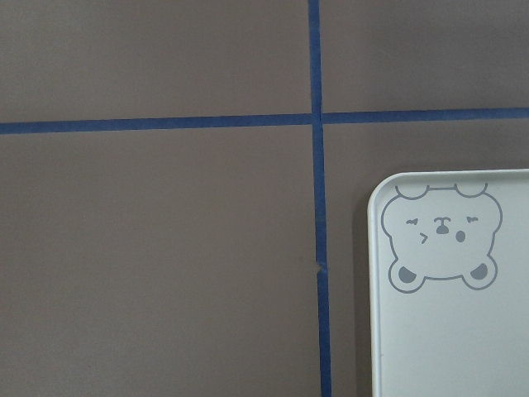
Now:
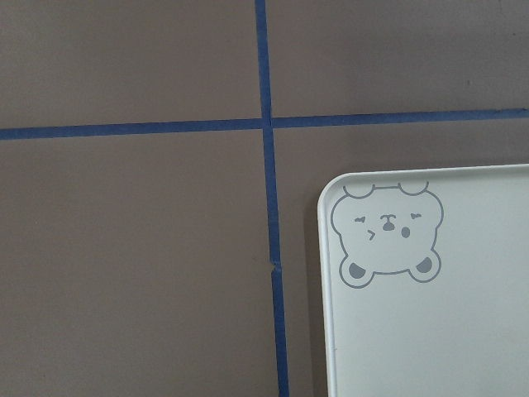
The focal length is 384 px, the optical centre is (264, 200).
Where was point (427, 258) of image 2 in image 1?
[483, 264]
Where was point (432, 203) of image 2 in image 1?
[491, 207]
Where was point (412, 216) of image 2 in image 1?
[468, 219]
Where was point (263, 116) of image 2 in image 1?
[313, 111]
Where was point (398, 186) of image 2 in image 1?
[455, 187]
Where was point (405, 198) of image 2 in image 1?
[461, 200]
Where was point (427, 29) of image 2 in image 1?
[492, 19]
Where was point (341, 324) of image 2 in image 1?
[388, 329]
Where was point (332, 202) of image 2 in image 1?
[383, 202]
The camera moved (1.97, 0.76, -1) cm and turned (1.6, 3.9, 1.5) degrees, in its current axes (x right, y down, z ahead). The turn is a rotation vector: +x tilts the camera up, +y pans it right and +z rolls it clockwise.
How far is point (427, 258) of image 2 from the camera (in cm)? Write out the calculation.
Same point in image 1: (483, 264)
Lens distortion: small
With the camera's turn undone = (483, 264) rotated by (-1.6, -3.9, -1.5) degrees = (452, 267)
Shift in x = 452 - 427 = 25 px
Pixels from centre = 452 - 264 = 188 px
Depth = (focal length · move right - pixels from centre · move ahead) / shift = (384 · 1.97 - 188 · (-1)) / 25 = (756.48 - (-188)) / 25 = 944.48 / 25 = 37.8 cm
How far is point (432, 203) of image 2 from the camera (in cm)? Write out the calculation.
Same point in image 1: (491, 207)
Lens distortion: small
With the camera's turn undone = (491, 207) rotated by (-1.6, -3.9, -1.5) degrees = (457, 212)
Shift in x = 457 - 432 = 25 px
Pixels from centre = 457 - 264 = 193 px
Depth = (focal length · move right - pixels from centre · move ahead) / shift = (384 · 1.97 - 193 · (-1)) / 25 = (756.48 - (-193)) / 25 = 949.48 / 25 = 38.0 cm
